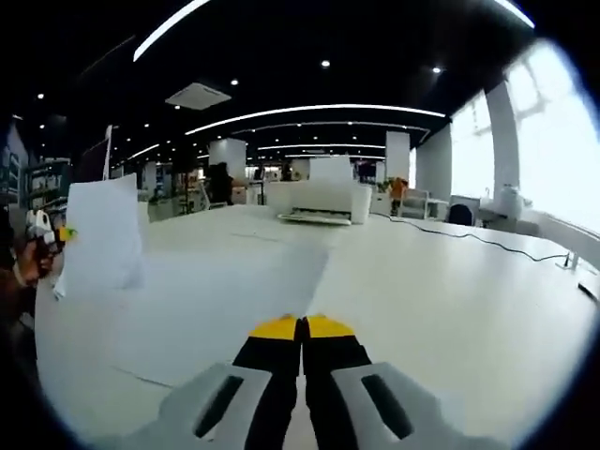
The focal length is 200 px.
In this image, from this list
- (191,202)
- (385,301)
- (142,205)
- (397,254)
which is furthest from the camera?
(191,202)

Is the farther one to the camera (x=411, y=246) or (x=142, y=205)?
(x=142, y=205)

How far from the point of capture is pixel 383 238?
553 millimetres

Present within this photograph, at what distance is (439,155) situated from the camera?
3.919 meters

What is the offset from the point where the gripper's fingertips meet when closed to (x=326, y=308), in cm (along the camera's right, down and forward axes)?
(2.1, 4.6, 10.3)

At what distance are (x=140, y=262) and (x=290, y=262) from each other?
33.1 centimetres

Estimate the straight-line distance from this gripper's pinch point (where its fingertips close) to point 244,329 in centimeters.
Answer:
10.8

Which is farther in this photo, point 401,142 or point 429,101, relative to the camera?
point 401,142

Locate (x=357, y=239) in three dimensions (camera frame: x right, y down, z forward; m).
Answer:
(0.159, 0.033, 0.538)

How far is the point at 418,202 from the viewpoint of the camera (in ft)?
8.863

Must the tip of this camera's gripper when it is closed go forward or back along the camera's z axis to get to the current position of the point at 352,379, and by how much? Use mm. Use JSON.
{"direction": "back", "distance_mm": 79}

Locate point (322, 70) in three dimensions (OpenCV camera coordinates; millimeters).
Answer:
(380, -2698, 2584)

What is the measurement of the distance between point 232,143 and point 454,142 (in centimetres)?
591.1

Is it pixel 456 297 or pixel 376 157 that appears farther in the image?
pixel 376 157

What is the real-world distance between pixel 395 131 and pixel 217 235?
592.9 centimetres

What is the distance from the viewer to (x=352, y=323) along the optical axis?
0.200 metres

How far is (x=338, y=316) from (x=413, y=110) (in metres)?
4.473

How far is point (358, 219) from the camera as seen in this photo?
28.96 inches

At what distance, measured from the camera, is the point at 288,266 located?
1.164 feet

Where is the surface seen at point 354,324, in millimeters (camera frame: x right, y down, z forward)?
(61, 110, 198)

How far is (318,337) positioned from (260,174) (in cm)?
385.0

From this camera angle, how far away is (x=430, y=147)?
4.444m

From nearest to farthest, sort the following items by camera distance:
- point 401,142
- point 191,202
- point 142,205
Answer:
point 142,205, point 191,202, point 401,142

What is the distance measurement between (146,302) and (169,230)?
1.535 ft

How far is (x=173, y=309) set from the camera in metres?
0.198

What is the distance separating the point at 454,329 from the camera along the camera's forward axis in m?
0.158

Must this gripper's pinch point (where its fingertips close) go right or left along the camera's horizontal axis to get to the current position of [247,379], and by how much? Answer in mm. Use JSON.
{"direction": "left", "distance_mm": 29}
